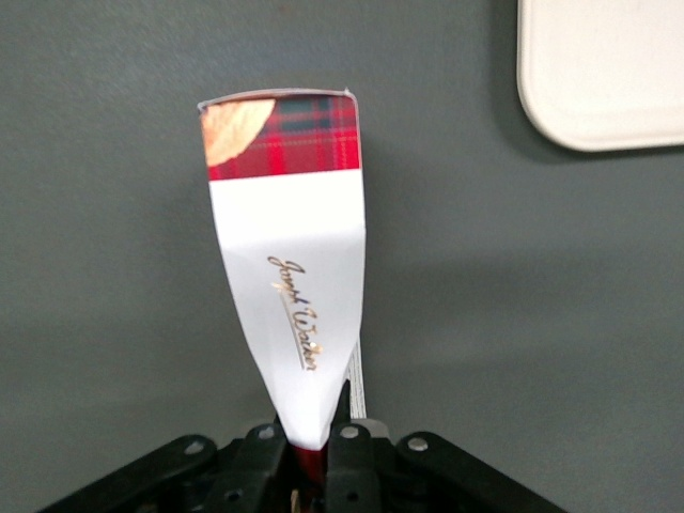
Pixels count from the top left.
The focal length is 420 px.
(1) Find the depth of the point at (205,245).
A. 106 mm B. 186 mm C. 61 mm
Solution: B
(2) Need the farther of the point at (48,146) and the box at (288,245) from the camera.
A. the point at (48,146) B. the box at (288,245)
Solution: A
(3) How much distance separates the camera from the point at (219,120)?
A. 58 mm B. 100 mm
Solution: B
